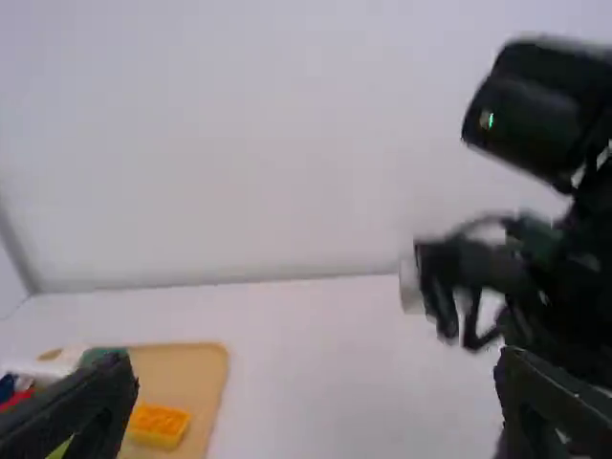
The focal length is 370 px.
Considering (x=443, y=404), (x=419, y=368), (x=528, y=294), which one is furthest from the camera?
(x=419, y=368)

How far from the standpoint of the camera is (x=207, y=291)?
0.626 metres

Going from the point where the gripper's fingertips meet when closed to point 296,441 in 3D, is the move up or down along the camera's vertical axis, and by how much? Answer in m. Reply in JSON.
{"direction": "down", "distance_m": 0.178}

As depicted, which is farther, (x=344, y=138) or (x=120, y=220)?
(x=120, y=220)

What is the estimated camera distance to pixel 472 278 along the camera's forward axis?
21.9 cm

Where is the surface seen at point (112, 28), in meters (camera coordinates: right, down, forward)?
(-0.271, -0.275, 0.495)

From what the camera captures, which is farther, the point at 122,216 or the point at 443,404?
the point at 122,216

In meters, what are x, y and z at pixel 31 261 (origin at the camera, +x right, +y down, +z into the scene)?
(-0.506, 0.051, 0.660)

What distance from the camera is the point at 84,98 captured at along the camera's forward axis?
1.757 ft

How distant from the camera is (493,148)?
20.7 centimetres

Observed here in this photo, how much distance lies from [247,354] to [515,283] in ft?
1.199

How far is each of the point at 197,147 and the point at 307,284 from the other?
0.278 metres

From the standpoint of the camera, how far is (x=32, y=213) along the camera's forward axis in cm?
61.7

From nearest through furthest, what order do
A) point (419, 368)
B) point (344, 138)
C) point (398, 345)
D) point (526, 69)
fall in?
point (526, 69), point (419, 368), point (398, 345), point (344, 138)

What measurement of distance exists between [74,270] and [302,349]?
46.1cm

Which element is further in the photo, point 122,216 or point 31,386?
point 122,216

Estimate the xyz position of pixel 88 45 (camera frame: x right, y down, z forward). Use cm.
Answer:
(-30.8, -25.6, 50.4)

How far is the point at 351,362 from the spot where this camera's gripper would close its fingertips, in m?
0.395

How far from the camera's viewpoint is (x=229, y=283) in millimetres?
680

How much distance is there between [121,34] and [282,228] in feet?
1.168

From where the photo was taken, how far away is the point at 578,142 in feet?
0.577

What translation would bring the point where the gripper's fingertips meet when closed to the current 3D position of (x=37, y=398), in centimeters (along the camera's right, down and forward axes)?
(-5.1, -0.4, -2.8)

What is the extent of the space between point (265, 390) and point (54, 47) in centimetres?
53.4

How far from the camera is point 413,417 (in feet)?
1.289

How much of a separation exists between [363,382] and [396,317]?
127 mm

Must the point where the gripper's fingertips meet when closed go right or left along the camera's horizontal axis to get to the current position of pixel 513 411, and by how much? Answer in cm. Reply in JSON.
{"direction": "right", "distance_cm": 4.6}

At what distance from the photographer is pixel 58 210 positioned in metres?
0.615
